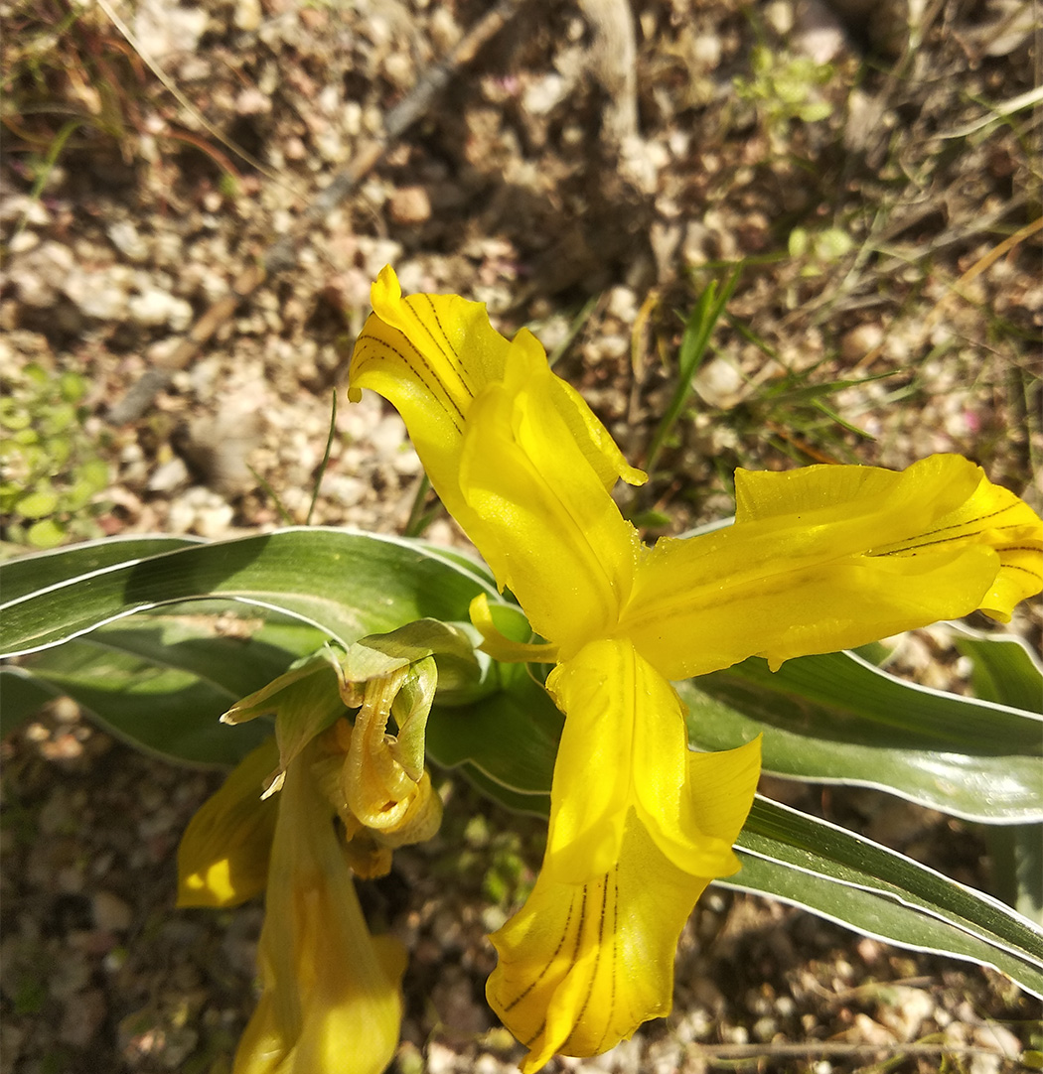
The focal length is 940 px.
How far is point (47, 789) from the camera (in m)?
0.133
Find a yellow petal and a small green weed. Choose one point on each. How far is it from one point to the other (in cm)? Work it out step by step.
Yellow petal: at (833, 565), depth ≈ 8.3 cm
Small green weed: at (785, 89), depth ≈ 15.5 cm
Gap across the image ≈ 7.8 cm
Depth gap = 15.5 − 8.3 = 7.2 cm
Distance = √(gap across the image² + depth gap²) = √(7.8² + 7.2²) = 10.6 cm
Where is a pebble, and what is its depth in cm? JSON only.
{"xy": [159, 310], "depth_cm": 14.6}
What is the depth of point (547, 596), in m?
0.086
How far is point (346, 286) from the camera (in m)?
0.152
